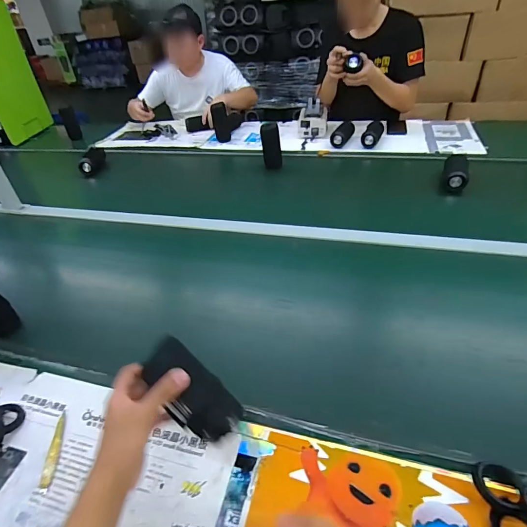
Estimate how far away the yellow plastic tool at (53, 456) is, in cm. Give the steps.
Edges: (65, 413), (42, 492)
Actual span across the line of sight ≈ 12.7 cm
Span in pixels = √((65 − 42)² + (492 − 413)²) = 82 px
Focal length ≈ 360 px
Depth = focal length × actual span ÷ span in pixels = 360 × 12.7 ÷ 82 = 55.8 cm
